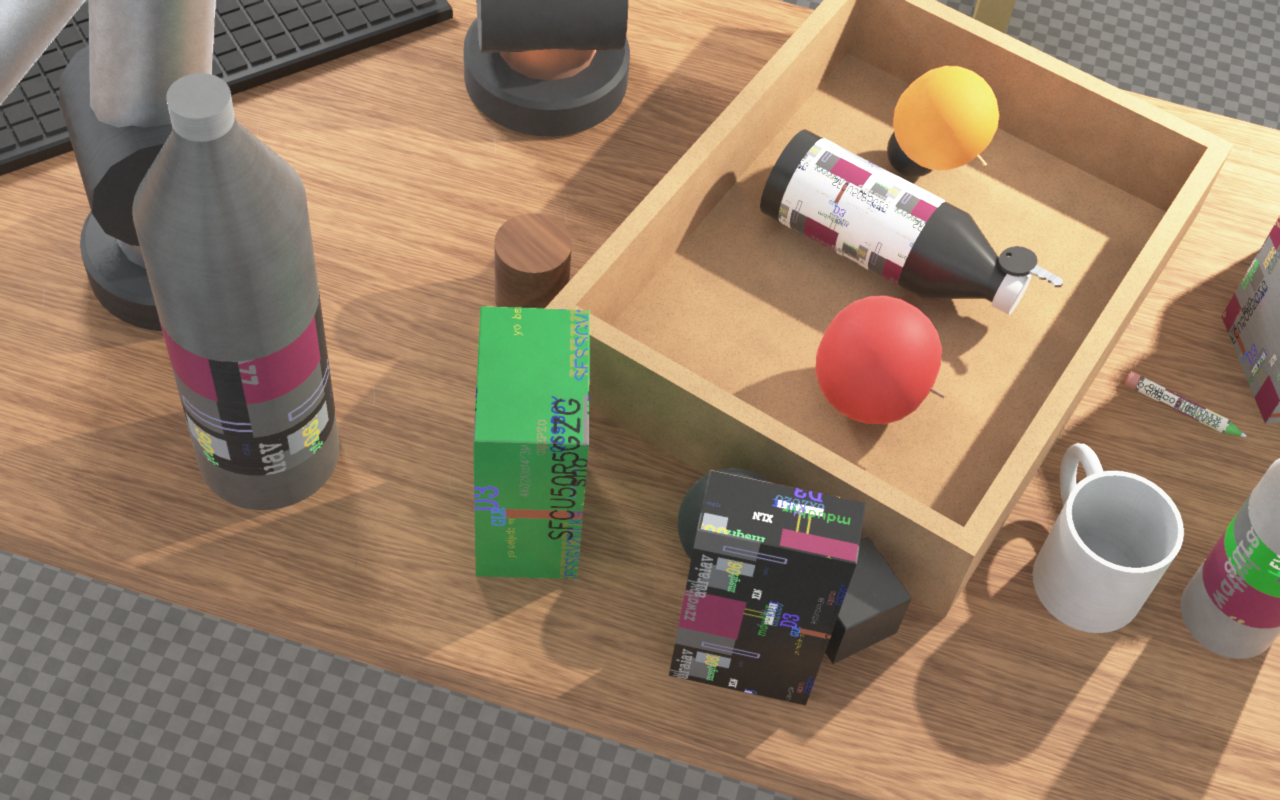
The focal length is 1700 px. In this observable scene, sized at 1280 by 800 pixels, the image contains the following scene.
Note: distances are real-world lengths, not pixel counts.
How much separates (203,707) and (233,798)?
0.12 m

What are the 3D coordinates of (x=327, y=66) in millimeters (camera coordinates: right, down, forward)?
(-231, -247, 1260)

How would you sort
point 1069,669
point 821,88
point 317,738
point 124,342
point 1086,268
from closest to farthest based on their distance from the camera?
point 1069,669, point 124,342, point 1086,268, point 821,88, point 317,738

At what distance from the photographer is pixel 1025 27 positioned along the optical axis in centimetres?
270.6

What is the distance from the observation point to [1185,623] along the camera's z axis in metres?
1.04

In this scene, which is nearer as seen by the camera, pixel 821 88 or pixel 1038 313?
pixel 1038 313

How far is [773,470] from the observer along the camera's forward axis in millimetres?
1030

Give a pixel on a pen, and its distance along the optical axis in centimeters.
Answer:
(1182, 404), 112.7 centimeters

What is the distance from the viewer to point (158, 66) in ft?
3.14

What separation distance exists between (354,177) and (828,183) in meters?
0.33

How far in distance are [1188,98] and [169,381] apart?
198.5 cm

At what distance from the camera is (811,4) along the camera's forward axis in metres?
2.70

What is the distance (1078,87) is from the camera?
1.20 metres

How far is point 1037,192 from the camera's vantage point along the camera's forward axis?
4.050 feet

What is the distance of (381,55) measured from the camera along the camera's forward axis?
1.27 m

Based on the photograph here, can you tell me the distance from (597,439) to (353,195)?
262 millimetres

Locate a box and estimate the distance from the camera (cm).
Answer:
[765,586], 89.1 cm

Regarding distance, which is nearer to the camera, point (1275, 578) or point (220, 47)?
point (1275, 578)

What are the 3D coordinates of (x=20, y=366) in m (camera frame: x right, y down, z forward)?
(-0.397, -0.021, 1.090)
